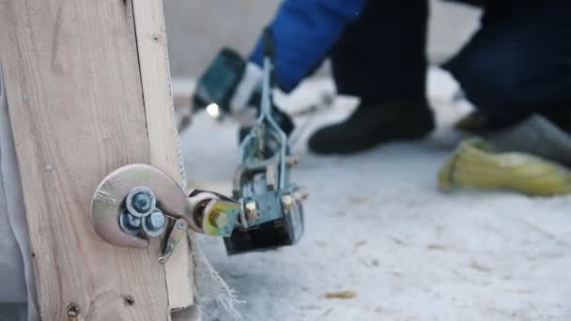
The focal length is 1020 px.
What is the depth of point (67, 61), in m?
1.21
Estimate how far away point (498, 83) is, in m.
1.99
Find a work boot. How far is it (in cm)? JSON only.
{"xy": [374, 127], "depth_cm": 228.4}
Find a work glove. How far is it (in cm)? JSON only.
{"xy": [502, 171], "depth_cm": 184.2}
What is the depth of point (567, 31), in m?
1.91
